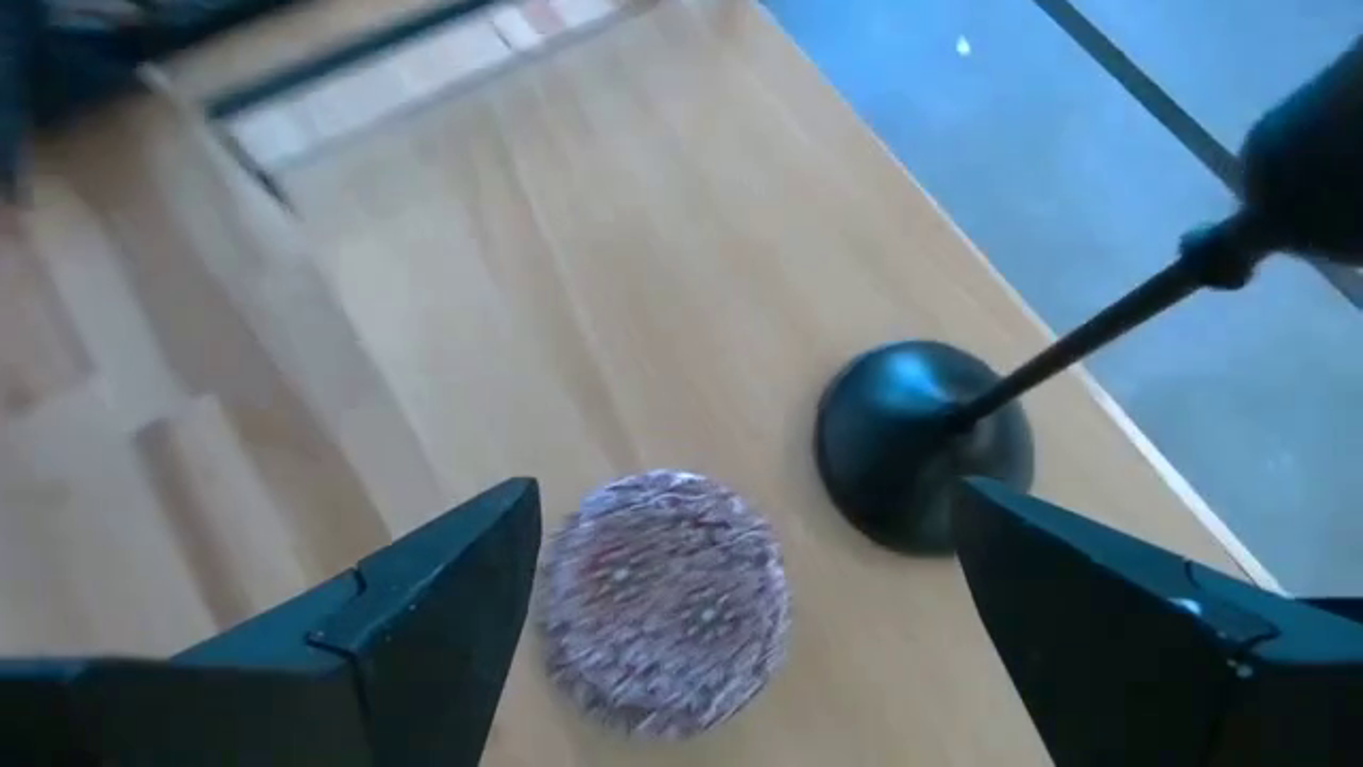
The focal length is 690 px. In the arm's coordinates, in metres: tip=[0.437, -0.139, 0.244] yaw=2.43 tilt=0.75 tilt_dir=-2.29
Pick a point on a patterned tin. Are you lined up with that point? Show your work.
Patterned tin: at (663, 576)
Where the gripper would land if lowered straight down: (738, 558)
Error right in the picture ≈ -0.017 m
Error up in the picture ≈ -0.004 m
Picture right, in the arm's axes = (cos(yaw), sin(yaw)) = (cos(2.43), sin(2.43)) = (-0.757, 0.653)
Picture up, in the arm's axes = (-sin(yaw), cos(yaw)) = (-0.653, -0.757)
Move = error right × picture right + error up × picture up = -0.017 × (-0.757, 0.653) + (-0.004) × (-0.653, -0.757) = (0.015, -0.008) m
Target = tip + move = (0.437, -0.139) + (0.015, -0.008) = (0.452, -0.147) m
Distance to move = √(0.015² + (-0.008)²) = 0.017 m
Lined up (within 0.02 m)? 0.017 < 0.02, so yes
